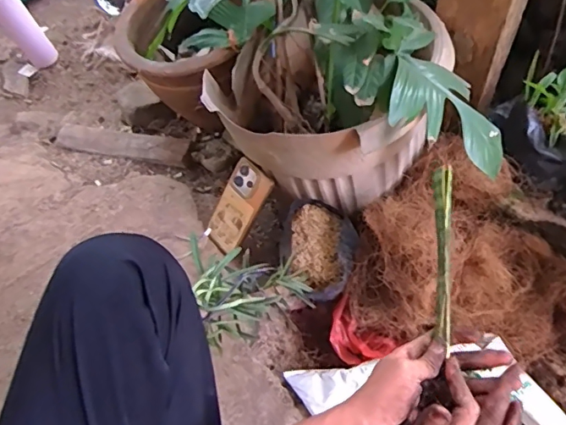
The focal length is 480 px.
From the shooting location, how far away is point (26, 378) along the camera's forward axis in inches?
16.54

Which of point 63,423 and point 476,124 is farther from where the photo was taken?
point 476,124

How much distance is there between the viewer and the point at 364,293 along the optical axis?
70.6cm

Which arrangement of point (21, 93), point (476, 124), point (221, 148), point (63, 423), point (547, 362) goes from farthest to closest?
point (21, 93), point (221, 148), point (547, 362), point (476, 124), point (63, 423)

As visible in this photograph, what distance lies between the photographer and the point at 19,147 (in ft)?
3.499

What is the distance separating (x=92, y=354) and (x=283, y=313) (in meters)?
0.440

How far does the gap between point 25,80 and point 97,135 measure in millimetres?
362

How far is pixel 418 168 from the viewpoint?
0.745 meters

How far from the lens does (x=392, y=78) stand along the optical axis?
577 millimetres

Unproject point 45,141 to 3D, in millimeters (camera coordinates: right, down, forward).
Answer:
(-537, -160, 1081)

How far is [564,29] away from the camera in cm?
109.1

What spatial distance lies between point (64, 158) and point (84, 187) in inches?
5.31

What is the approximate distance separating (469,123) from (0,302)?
0.783 metres

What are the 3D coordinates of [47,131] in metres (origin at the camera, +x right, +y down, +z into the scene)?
(-0.549, -0.189, 1.117)

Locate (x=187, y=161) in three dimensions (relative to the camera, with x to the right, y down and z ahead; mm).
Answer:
(-195, -104, 982)

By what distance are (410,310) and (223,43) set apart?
0.525 metres

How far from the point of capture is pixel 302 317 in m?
0.801

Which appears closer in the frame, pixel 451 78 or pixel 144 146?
pixel 451 78

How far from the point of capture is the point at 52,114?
3.796 feet

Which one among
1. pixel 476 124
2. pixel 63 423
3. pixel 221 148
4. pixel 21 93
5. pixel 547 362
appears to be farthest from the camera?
pixel 21 93

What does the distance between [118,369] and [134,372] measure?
0.048 ft

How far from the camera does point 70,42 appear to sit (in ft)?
4.237

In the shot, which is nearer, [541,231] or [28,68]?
[541,231]
